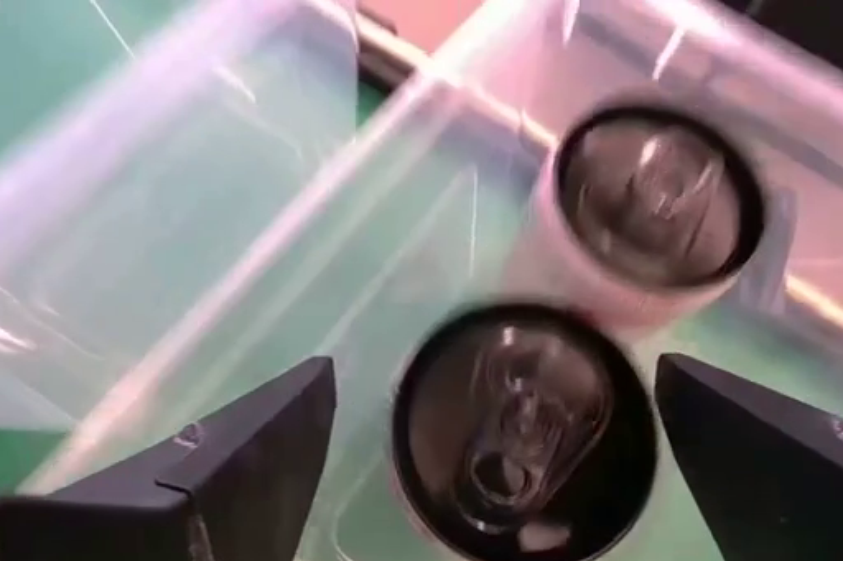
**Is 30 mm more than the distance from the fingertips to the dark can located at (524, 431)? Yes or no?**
Yes.

